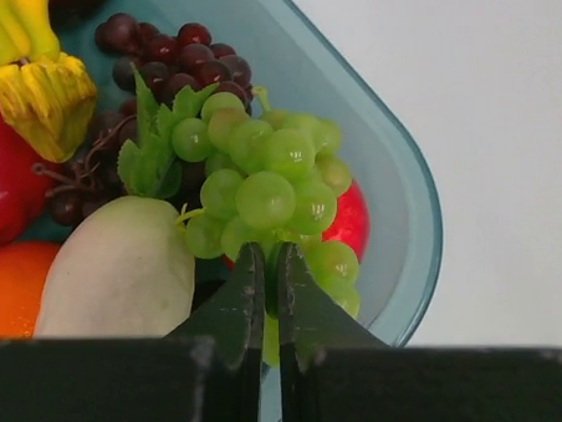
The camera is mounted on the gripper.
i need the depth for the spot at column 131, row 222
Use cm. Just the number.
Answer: 18.7
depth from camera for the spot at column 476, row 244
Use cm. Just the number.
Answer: 28.7
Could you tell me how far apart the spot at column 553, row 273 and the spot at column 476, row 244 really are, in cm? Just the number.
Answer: 4.9
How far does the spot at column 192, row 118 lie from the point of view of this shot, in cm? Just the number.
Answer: 19.1
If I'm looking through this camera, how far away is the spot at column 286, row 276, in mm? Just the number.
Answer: 113
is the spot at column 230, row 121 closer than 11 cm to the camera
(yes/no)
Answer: no
